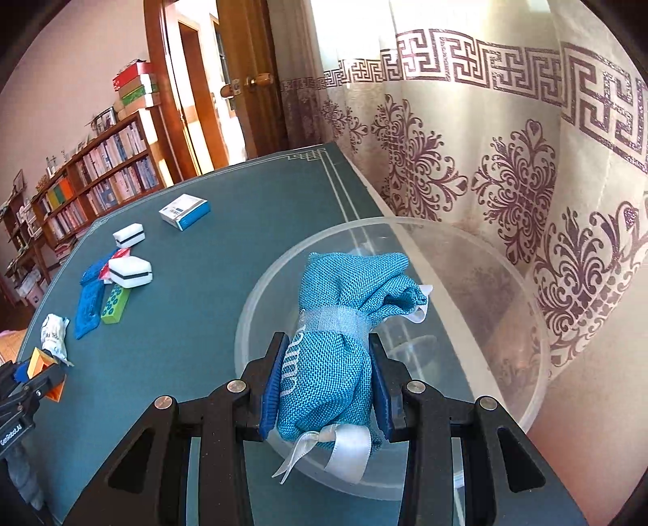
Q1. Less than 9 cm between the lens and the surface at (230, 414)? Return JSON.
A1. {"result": true}

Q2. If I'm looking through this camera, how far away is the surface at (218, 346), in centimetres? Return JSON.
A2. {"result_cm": 19.4}

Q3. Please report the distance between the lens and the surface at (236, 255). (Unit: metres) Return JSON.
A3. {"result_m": 0.279}

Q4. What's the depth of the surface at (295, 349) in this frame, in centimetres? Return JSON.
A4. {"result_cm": 9.5}

